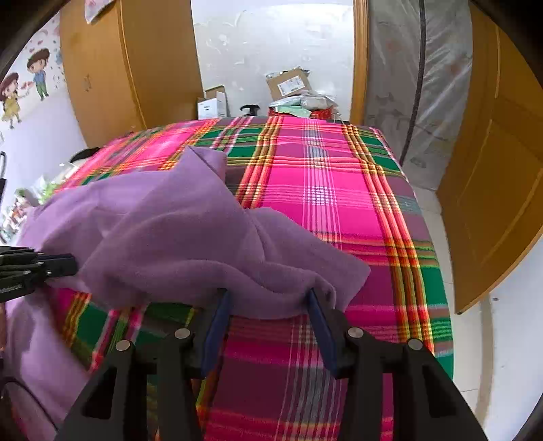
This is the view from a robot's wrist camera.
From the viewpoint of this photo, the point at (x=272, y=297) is 0.118 m away.
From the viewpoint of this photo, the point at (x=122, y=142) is 0.432 m away.
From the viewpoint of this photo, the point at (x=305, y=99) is 0.811 m away.
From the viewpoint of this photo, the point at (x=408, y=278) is 0.134 m away.
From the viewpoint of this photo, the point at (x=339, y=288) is 0.132 m away.
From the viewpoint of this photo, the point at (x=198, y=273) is 0.117 m away.
